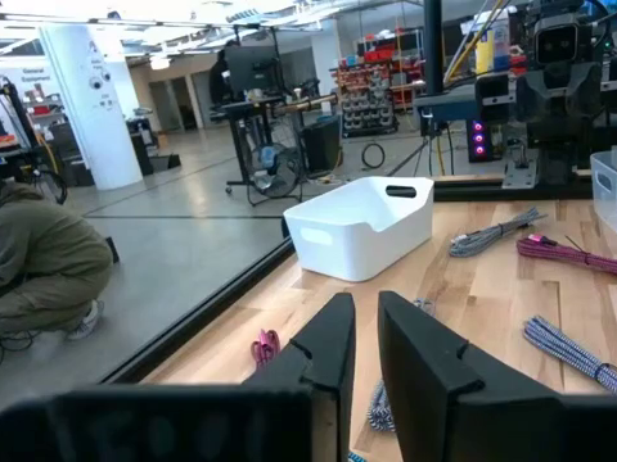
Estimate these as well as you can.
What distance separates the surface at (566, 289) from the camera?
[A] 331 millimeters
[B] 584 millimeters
[A] 331 millimeters
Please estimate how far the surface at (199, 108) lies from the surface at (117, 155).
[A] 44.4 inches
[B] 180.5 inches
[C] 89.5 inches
[A] 44.4 inches
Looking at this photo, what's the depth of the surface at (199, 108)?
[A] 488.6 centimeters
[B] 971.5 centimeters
[A] 488.6 centimeters
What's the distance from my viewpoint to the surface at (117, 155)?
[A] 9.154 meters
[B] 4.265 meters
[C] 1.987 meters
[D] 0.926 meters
[B] 4.265 meters
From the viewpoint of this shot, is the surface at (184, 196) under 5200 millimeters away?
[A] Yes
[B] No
[A] Yes
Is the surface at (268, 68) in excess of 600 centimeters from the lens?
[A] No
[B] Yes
[A] No
